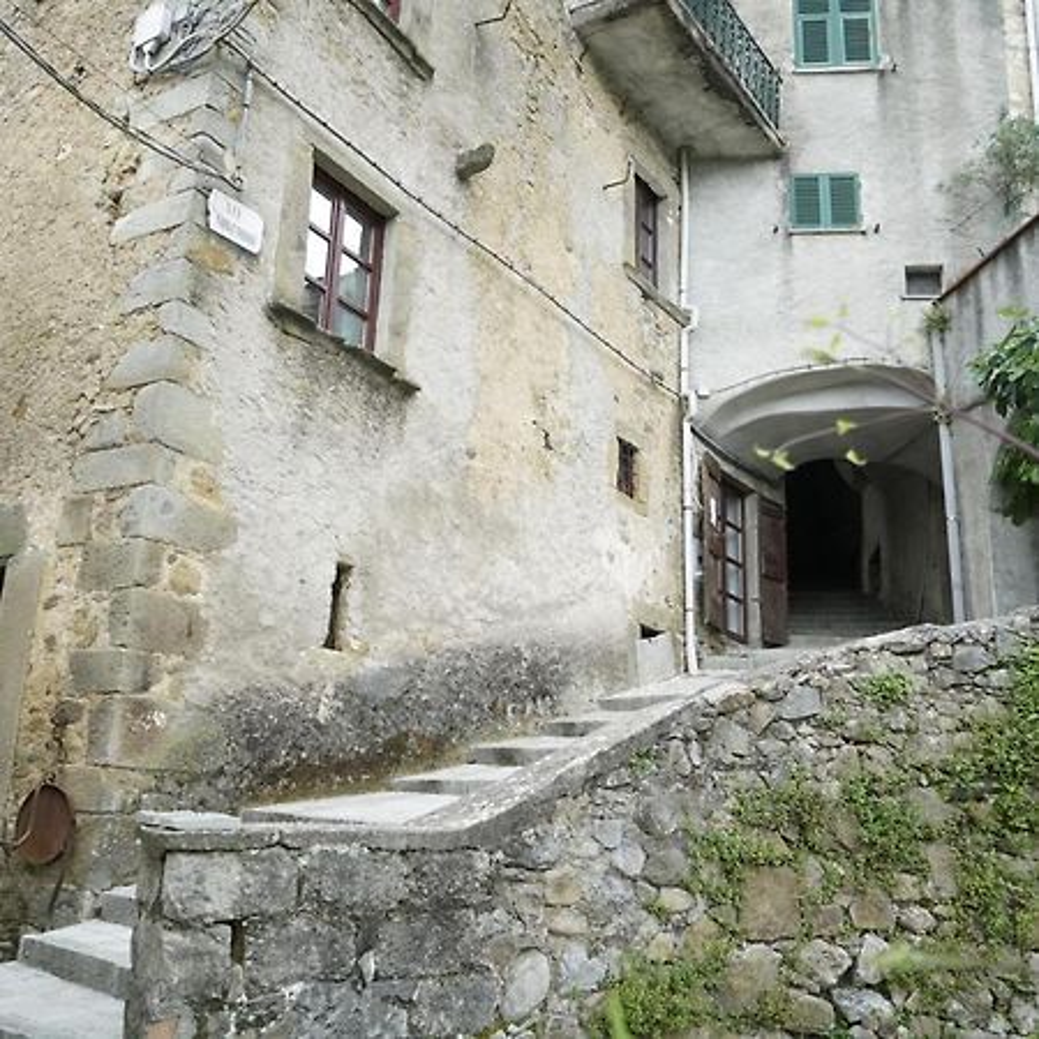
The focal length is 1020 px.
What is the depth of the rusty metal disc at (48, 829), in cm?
454.3
